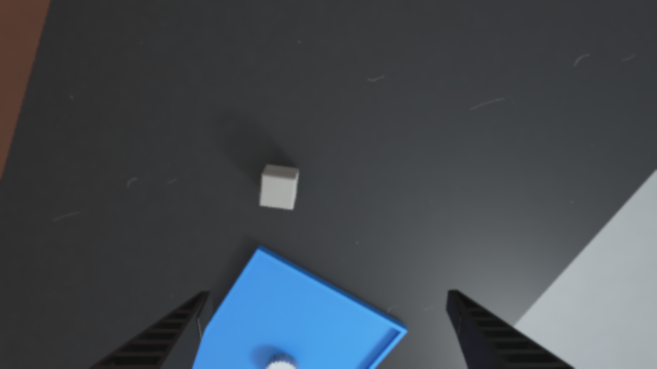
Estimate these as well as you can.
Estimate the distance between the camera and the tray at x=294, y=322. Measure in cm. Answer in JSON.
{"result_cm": 52.3}

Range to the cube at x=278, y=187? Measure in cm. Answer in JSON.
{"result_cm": 42.0}

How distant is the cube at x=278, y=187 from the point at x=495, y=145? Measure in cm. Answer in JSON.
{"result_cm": 24.1}

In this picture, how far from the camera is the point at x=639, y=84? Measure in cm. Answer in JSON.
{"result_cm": 41.1}

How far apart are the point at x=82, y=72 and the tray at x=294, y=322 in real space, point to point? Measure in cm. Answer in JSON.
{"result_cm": 38.3}

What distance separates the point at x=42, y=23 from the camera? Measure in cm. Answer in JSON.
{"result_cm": 56.1}

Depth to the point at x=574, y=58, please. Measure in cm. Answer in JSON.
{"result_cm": 40.3}

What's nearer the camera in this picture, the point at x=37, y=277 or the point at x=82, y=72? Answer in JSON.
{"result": "point at x=82, y=72"}

